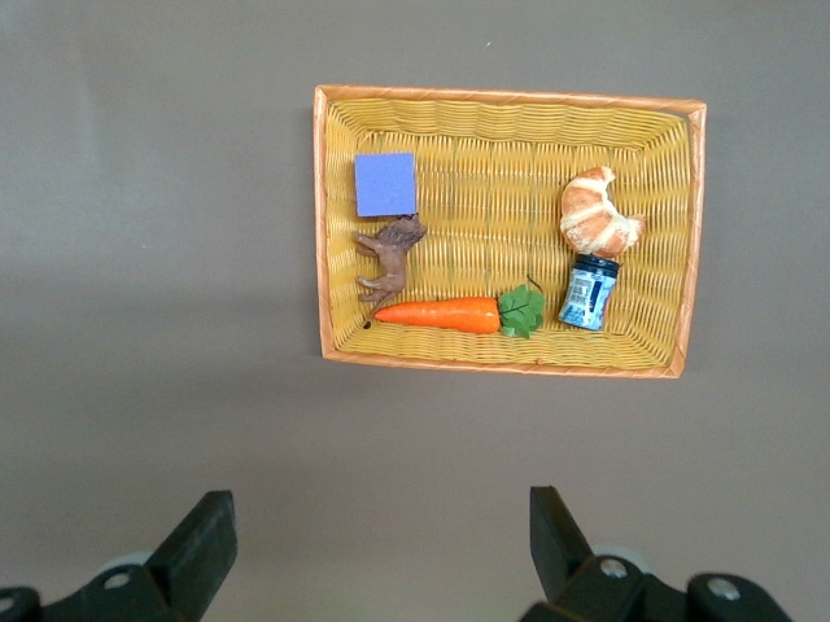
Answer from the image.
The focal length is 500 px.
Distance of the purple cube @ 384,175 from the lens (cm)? 50.6 cm
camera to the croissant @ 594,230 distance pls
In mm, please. 530 mm
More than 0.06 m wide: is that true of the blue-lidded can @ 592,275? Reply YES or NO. NO
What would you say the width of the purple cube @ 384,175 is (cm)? 5.9 cm
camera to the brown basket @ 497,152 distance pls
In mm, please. 561 mm
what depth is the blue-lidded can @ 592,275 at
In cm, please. 54.1 cm
